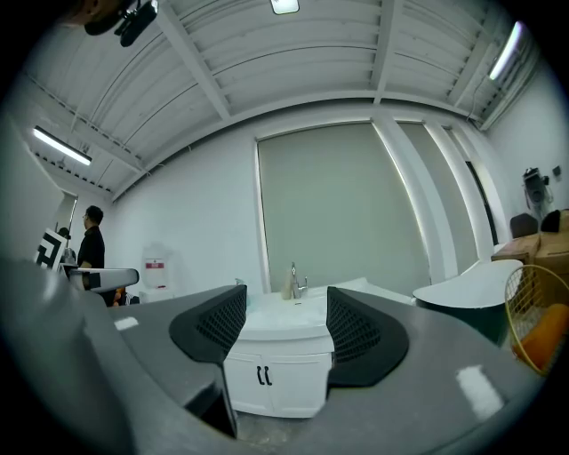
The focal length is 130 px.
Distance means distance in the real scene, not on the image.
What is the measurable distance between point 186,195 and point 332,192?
1.61 metres

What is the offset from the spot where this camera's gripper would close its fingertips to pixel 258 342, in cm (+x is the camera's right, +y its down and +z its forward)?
(-10.9, 45.9, 34.1)

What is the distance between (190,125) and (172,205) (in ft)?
3.55

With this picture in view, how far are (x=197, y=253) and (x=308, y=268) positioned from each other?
1.03m

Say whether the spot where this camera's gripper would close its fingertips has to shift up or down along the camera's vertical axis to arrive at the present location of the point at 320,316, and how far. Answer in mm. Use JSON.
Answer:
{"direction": "down", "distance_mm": 399}

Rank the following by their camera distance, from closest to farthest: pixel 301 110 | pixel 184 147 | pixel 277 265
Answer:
pixel 277 265
pixel 301 110
pixel 184 147

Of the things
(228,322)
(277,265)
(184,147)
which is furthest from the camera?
(184,147)

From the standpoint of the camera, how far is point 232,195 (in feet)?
3.96

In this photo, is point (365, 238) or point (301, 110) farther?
point (301, 110)

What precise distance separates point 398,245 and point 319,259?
723 mm

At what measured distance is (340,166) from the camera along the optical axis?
1240mm

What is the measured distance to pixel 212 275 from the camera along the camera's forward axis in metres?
1.04

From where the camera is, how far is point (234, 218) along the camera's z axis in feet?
3.75

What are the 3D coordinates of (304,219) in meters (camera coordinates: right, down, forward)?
(0.166, -0.023, 1.177)

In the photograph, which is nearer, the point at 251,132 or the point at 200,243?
the point at 200,243

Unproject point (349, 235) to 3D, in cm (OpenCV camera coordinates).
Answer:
(54.2, 12.1, 106.8)

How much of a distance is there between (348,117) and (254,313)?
7.061 ft

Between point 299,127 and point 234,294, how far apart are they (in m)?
1.79

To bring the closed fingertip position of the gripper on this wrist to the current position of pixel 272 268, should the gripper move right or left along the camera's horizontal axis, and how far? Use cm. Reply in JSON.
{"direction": "left", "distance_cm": 10.7}

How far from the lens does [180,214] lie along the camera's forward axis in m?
1.30

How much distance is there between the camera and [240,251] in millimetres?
1052

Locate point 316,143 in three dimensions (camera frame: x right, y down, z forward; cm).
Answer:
(35.0, -87.7, 136.3)

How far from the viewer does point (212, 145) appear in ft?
4.88

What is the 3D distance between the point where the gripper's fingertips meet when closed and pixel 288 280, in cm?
86.5

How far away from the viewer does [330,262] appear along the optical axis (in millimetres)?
1046

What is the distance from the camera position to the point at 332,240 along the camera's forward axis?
1087mm
